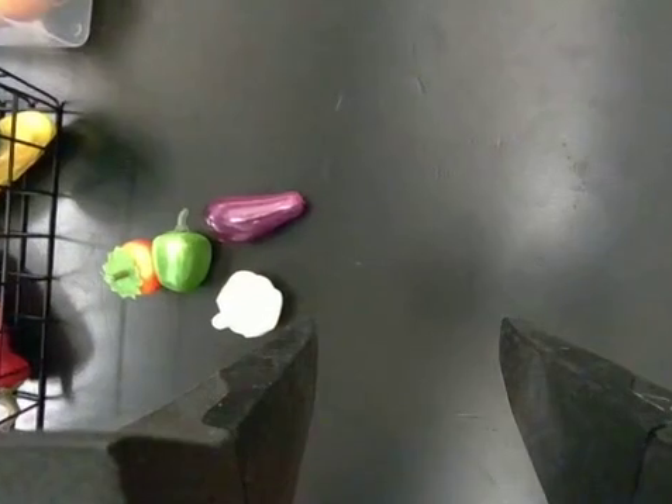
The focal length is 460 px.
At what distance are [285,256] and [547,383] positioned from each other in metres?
0.201

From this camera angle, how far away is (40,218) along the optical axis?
12.84 inches

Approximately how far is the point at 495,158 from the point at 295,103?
11.7cm

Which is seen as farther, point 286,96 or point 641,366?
point 286,96

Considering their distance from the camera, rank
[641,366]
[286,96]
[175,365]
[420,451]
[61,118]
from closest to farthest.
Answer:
[641,366] → [420,451] → [286,96] → [175,365] → [61,118]

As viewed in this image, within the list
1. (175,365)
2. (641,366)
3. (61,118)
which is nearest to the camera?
(641,366)

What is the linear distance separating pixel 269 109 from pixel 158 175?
0.278ft

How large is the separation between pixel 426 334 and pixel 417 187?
0.079m

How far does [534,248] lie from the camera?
0.224 meters

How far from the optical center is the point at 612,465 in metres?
0.062

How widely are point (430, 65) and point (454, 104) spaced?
0.025 meters

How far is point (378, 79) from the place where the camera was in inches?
9.84

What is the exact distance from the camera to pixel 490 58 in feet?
0.757

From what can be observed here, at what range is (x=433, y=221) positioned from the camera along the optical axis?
0.789 ft

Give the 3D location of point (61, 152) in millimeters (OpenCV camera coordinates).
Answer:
(-185, -67, 320)

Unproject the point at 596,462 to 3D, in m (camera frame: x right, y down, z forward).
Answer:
(0.039, 0.032, 0.065)

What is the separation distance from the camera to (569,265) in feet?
0.719

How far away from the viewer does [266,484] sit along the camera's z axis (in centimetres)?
7.1

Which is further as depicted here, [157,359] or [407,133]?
[157,359]

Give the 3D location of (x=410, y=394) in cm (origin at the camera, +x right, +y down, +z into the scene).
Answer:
(4.1, 7.8, 24.5)

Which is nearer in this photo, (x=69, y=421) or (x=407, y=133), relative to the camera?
(x=407, y=133)

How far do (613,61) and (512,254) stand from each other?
10.6 centimetres

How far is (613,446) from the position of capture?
0.201 feet
